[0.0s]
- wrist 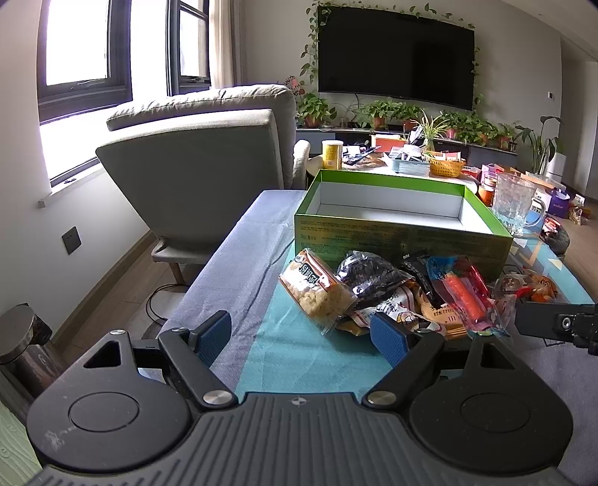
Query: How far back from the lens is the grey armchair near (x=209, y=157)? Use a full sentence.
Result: Measured from the camera, the grey armchair near (x=209, y=157) is 67.4cm away.
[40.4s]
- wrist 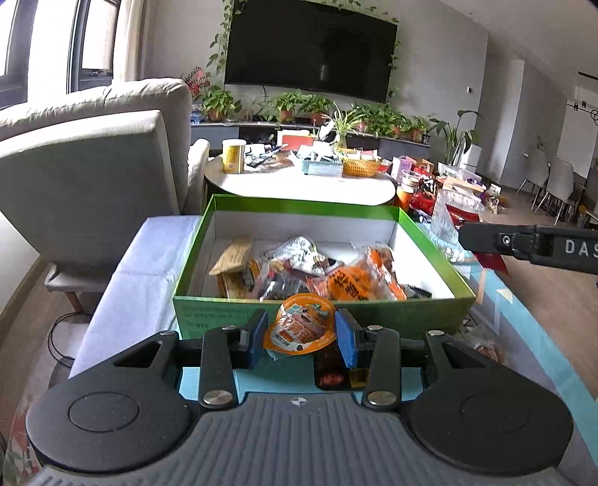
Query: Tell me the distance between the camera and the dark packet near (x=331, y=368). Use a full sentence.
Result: The camera is separated from the dark packet near (x=331, y=368) by 23.5cm.
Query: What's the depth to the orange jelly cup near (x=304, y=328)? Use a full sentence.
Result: Measured from the camera, the orange jelly cup near (x=304, y=328) is 13.8cm away.
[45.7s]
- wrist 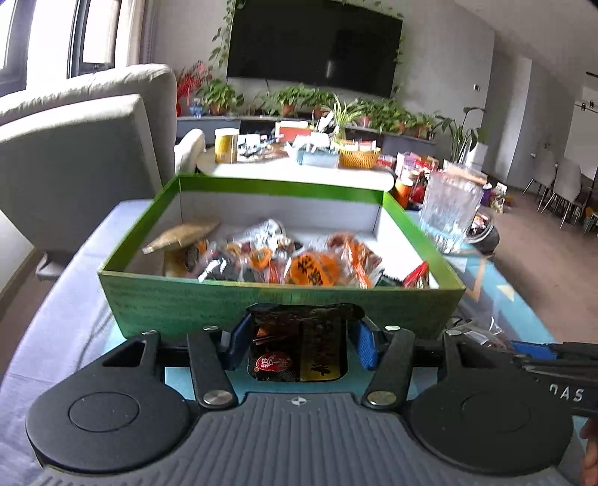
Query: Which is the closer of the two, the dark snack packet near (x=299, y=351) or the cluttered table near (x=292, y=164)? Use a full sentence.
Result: Of the cluttered table near (x=292, y=164) and the dark snack packet near (x=299, y=351), the one nearer the lens is the dark snack packet.
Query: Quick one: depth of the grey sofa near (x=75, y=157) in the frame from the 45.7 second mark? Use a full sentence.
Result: The camera sees the grey sofa near (x=75, y=157) in the frame from the 45.7 second mark at a depth of 41.4cm.
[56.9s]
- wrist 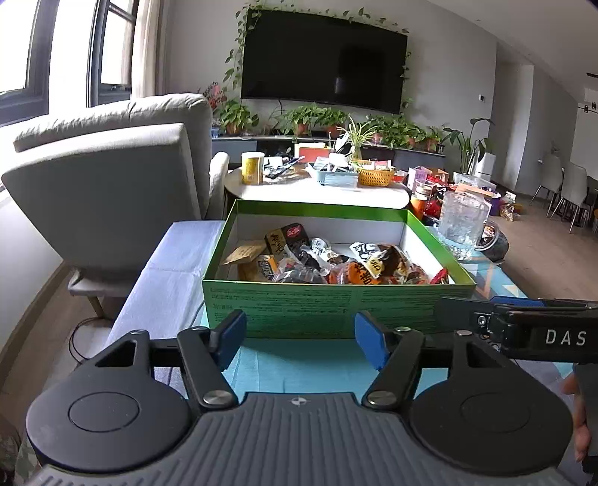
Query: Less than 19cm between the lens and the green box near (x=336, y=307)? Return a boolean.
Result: False
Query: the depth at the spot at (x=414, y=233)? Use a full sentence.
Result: In camera coordinates, the spot at (x=414, y=233) has a depth of 40.4cm.
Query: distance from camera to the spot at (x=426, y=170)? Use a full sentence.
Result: From the viewpoint of this photo, the spot at (x=426, y=170) is 251.3cm away.
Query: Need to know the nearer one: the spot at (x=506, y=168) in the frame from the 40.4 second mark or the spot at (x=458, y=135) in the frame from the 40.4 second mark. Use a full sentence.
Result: Between the spot at (x=458, y=135) in the frame from the 40.4 second mark and the spot at (x=506, y=168) in the frame from the 40.4 second mark, the nearer to the camera turns out to be the spot at (x=458, y=135) in the frame from the 40.4 second mark.
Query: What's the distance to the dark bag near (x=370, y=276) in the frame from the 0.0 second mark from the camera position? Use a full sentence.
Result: From where the picture was taken, the dark bag near (x=370, y=276) in the frame from the 0.0 second mark is about 27.1cm away.
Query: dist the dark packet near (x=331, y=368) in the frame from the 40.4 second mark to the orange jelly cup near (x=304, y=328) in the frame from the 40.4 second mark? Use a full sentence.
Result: The dark packet near (x=331, y=368) in the frame from the 40.4 second mark and the orange jelly cup near (x=304, y=328) in the frame from the 40.4 second mark are 12.0cm apart.
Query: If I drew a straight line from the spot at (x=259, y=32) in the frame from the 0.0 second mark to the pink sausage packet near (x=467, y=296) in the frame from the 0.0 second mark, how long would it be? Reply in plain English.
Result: Straight-line distance, the spot at (x=259, y=32) in the frame from the 0.0 second mark to the pink sausage packet near (x=467, y=296) in the frame from the 0.0 second mark: 288.9cm.
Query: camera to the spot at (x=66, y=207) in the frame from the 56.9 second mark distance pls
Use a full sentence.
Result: The spot at (x=66, y=207) in the frame from the 56.9 second mark has a depth from the camera of 53.4cm.
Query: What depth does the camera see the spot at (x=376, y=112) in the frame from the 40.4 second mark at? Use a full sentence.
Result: From the lens, the spot at (x=376, y=112) in the frame from the 40.4 second mark is about 244.7cm away.
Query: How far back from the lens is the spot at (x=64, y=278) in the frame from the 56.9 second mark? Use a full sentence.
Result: Seen from the camera, the spot at (x=64, y=278) in the frame from the 56.9 second mark lies at a depth of 103.2cm.
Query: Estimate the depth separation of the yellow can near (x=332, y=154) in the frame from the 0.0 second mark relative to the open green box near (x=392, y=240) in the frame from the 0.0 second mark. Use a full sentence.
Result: Taking the open green box near (x=392, y=240) in the frame from the 0.0 second mark as the reference, the yellow can near (x=332, y=154) in the frame from the 0.0 second mark is farther away by 76.9cm.
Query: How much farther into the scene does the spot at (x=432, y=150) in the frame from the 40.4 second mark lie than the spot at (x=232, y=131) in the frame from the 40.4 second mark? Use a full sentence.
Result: Relative to the camera, the spot at (x=432, y=150) in the frame from the 40.4 second mark is deeper than the spot at (x=232, y=131) in the frame from the 40.4 second mark by 62.1cm.
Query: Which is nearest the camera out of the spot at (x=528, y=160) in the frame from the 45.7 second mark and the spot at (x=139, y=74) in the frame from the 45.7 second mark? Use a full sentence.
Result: Between the spot at (x=528, y=160) in the frame from the 45.7 second mark and the spot at (x=139, y=74) in the frame from the 45.7 second mark, the one more in the foreground is the spot at (x=139, y=74) in the frame from the 45.7 second mark.
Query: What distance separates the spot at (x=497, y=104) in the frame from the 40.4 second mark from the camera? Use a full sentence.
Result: The range from the camera to the spot at (x=497, y=104) in the frame from the 40.4 second mark is 291.2cm.
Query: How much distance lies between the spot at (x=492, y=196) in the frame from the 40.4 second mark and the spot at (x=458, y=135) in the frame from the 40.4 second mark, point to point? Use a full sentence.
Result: The vector from the spot at (x=492, y=196) in the frame from the 40.4 second mark to the spot at (x=458, y=135) in the frame from the 40.4 second mark has a length of 84.6cm.
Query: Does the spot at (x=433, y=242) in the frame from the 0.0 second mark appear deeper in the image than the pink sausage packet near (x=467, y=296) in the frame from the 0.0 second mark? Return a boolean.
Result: True
